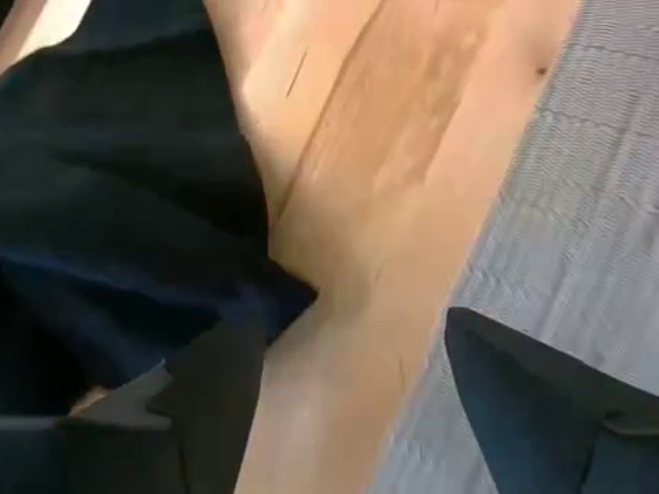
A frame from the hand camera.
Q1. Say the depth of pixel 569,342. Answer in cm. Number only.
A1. 13.0

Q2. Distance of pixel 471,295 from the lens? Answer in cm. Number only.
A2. 14.1

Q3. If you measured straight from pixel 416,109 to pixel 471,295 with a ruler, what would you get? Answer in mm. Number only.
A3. 70

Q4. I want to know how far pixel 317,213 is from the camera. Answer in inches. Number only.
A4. 6.5

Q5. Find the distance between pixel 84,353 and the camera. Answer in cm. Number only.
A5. 17.4

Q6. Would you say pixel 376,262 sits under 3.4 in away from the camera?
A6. nope

